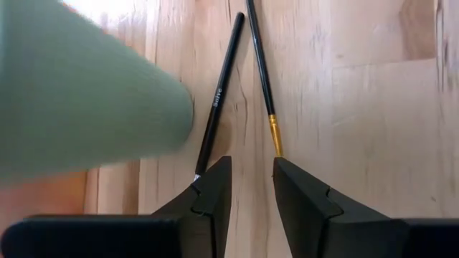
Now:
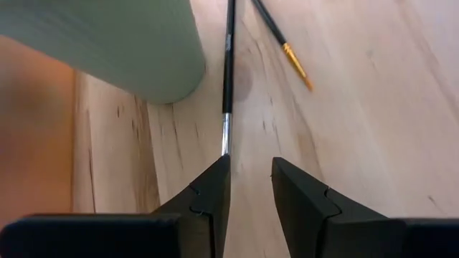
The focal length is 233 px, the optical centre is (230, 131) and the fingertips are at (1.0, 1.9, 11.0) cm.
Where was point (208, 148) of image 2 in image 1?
[180, 185]
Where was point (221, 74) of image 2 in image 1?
[203, 130]
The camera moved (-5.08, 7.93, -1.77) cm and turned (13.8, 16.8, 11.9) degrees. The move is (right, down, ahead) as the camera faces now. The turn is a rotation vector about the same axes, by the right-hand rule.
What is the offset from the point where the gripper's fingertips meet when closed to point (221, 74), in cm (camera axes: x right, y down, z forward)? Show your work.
Match in image 1: (203, 130)
Lens distortion: small
Corrected for the turn = (203, 130) rotated by (-13.8, -16.8, -11.9) degrees = (134, 204)
Shift in y = 204 - 74 = 130 px
Pixels from centre = 204 - 131 = 73 px
Depth = (focal length × move down - pixels from centre × move ahead) / shift = (233 × 7.93 - 73 × (-1.77)) / 130 = (1847.69 - (-129.21)) / 130 = 1976.9 / 130 = 15.2 cm
Right of the camera = (x - centre x) × depth / focal length = (221 - 230) × 15.2 / 233 = -0.6 cm
Down from the camera = (y - centre y) × depth / focal length = (74 - 131) × 15.2 / 233 = -3.7 cm
Offset = (right, down, depth) - fingertips = (-0.6, -3.7, 15.2) - (1.0, 1.9, 11.0) = (-1.6, -5.6, 4.2) cm
Would the fingertips close on that exact spot? no
